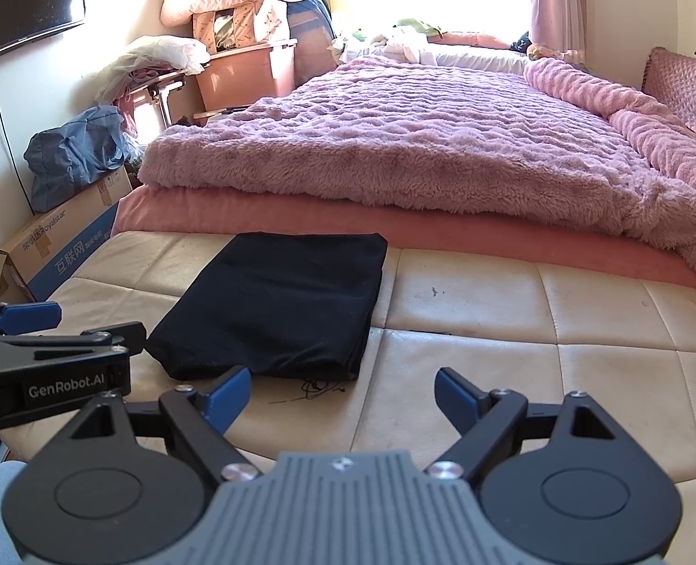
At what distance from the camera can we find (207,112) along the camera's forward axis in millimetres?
1746

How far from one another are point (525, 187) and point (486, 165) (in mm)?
66

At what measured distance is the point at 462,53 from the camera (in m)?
1.65

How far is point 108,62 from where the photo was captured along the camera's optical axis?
1.10m

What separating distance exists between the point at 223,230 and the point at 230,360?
0.30 m

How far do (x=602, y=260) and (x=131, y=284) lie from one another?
2.376ft

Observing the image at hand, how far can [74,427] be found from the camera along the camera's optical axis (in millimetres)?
60

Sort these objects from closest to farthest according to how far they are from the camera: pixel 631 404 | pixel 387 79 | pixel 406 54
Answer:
pixel 631 404, pixel 387 79, pixel 406 54

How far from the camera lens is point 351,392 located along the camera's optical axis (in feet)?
1.11

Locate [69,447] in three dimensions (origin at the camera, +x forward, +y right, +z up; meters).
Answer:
(0.051, -0.060, -0.035)

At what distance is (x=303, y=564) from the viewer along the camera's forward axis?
0.04 meters

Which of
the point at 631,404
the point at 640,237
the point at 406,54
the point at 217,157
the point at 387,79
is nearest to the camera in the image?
the point at 631,404

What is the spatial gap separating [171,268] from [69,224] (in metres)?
0.94

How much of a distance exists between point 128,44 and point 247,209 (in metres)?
1.60

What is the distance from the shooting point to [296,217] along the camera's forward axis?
542 mm

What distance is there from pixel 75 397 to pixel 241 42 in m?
1.97

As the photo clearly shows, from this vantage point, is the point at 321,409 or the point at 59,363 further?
the point at 321,409

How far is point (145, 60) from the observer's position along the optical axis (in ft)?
3.59

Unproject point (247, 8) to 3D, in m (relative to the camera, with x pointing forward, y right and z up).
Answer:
(1.353, -0.525, 1.443)

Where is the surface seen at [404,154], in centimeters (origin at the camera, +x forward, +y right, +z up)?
(47.7, 8.2, 18.6)

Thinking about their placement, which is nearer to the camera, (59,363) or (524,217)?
(59,363)

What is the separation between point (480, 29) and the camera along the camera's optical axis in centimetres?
174.5

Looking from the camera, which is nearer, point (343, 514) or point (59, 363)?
point (343, 514)
